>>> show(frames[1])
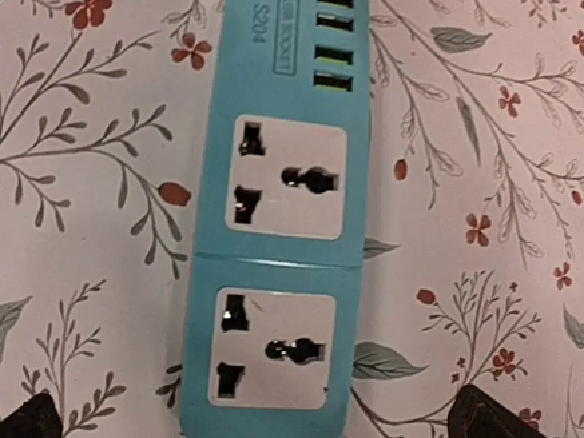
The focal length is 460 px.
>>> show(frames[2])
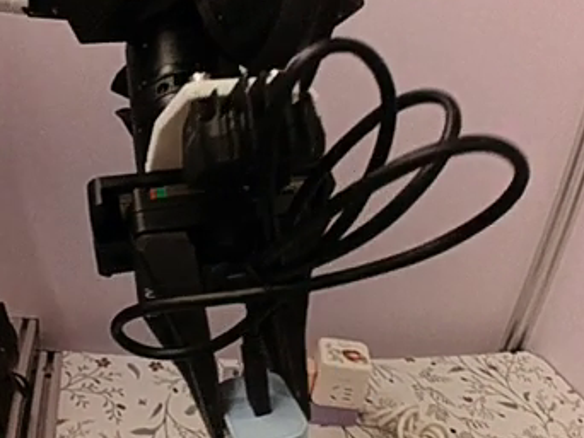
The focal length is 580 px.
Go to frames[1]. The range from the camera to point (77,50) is 149 millimetres.
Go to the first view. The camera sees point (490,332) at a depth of 173 millimetres.
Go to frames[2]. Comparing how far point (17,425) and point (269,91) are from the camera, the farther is point (17,425).
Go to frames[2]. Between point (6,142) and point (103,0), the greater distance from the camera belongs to point (6,142).
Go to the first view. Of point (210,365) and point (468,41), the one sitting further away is point (468,41).
